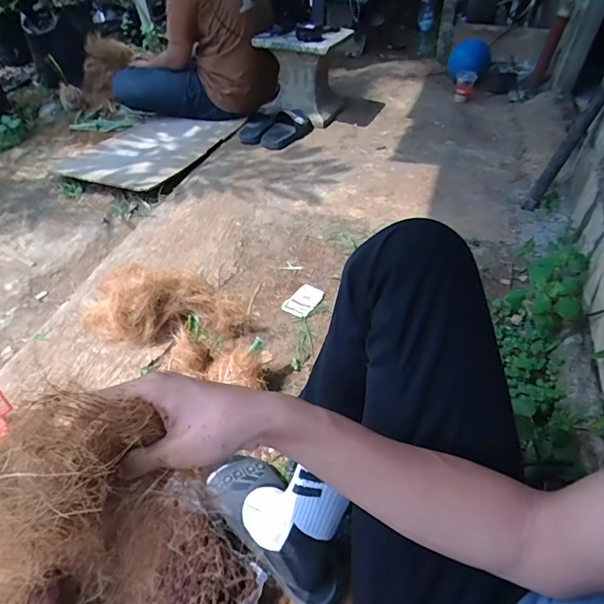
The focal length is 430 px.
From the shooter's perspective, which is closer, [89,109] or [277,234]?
[277,234]

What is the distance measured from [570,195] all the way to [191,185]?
1.19m

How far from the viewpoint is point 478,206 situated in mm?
1294

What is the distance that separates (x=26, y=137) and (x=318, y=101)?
4.099 ft

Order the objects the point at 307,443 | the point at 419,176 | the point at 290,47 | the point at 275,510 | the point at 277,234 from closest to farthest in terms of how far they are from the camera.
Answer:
1. the point at 307,443
2. the point at 275,510
3. the point at 277,234
4. the point at 419,176
5. the point at 290,47

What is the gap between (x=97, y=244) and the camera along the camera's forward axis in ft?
4.13

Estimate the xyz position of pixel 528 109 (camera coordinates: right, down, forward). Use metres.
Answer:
(0.922, -0.784, 1.738)

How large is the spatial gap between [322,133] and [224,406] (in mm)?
1602

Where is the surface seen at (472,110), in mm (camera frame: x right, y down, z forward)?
(710, -794, 1771)

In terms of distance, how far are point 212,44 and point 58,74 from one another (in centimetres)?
74.2

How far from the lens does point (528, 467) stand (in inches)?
24.27

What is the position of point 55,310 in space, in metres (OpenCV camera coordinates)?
(-0.606, 0.020, 1.049)

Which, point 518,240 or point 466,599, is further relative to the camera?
point 518,240

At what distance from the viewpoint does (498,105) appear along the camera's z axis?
5.970ft

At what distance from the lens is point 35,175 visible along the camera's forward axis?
1.57m

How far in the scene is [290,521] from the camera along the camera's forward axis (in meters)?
0.57

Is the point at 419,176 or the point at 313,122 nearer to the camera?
the point at 419,176

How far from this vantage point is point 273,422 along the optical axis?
32.9 cm

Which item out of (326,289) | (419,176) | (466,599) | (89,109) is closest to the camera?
(466,599)

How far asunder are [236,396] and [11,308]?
0.99 metres

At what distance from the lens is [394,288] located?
15.44 inches

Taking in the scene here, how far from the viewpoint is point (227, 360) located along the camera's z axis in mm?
832

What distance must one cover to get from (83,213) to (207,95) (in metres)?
0.88
